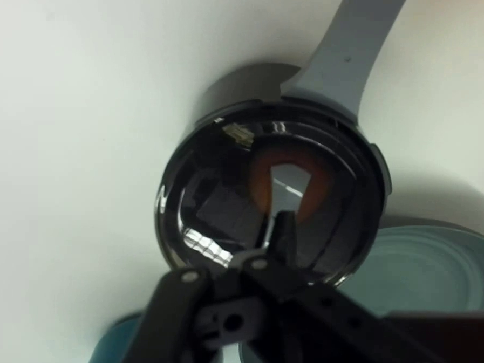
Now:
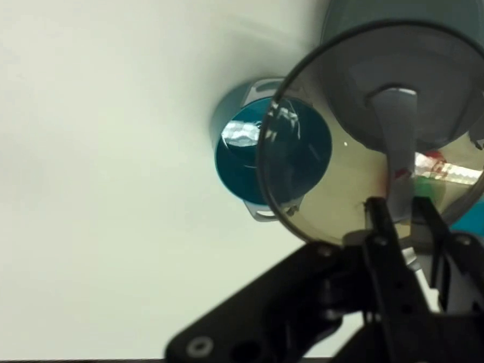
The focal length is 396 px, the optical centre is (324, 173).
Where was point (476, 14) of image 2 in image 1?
[457, 297]
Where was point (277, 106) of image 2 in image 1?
moved
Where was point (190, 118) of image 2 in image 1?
[67, 329]
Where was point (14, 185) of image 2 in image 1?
out of view
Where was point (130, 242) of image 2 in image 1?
out of view
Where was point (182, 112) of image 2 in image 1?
[59, 322]
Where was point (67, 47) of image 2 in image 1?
out of view
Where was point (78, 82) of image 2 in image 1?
out of view
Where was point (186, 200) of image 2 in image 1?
out of view
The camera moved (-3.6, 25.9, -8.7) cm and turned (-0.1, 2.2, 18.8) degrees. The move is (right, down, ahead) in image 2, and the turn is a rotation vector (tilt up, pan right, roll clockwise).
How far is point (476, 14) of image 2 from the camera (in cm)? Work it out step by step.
Same point in image 1: (457, 297)
Lens distortion: small
Without the rotation = (457, 297) rotated by (0.1, -2.2, -18.8) degrees = (473, 248)
Disparity in y = 248 - 14 = 234 px
Pixels from centre = 248 - 173 = 75 px
Depth = (focal length × move down - pixels from centre × move ahead) / disparity = (396 × 25.9 - 75 × (-8.7)) / 234 = (10256.4 - (-652.5)) / 234 = 10908.9 / 234 = 46.6 cm
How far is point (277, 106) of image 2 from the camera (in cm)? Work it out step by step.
Same point in image 1: it moved, so can't triangulate
Depth by eye ≈ 17.2 cm
